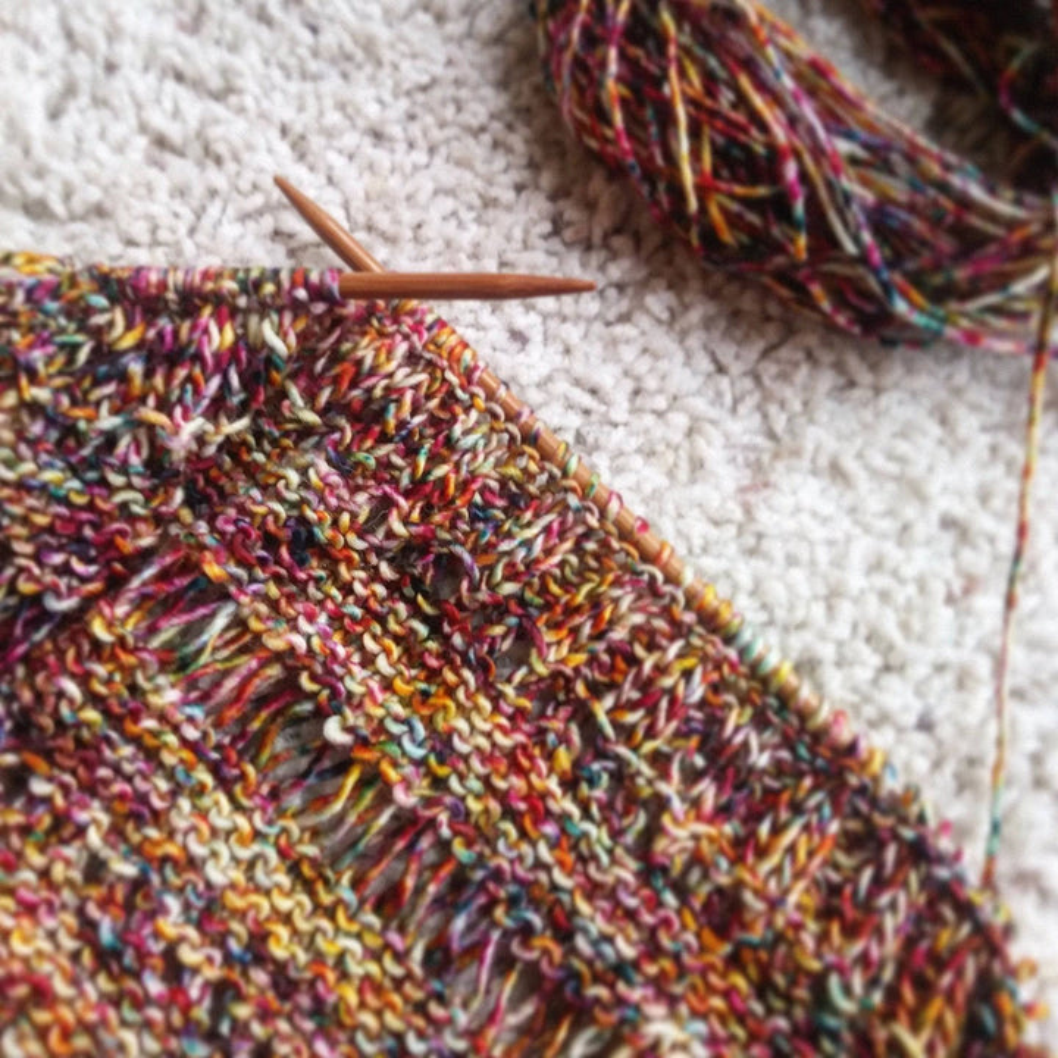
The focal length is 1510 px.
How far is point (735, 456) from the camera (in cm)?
25.6
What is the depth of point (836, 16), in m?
0.267
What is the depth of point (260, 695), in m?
0.237
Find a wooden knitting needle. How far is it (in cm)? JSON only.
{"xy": [579, 476], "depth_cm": 23.9}
